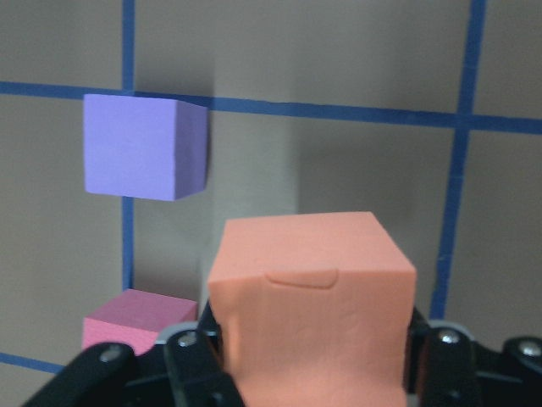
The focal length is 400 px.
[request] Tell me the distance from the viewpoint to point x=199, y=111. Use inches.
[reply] 11.1 in.
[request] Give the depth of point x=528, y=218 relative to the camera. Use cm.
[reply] 27.0 cm.
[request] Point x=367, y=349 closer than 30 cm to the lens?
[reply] Yes.
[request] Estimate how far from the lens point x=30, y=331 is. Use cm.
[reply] 34.9 cm.
